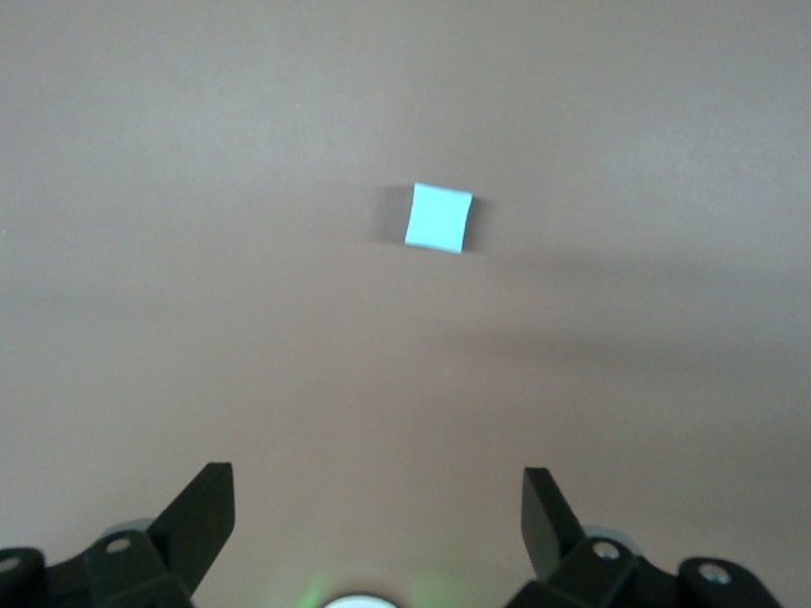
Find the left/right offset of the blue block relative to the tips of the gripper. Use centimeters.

4.1 centimeters right.

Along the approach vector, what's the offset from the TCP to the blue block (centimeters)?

34.0 centimeters.

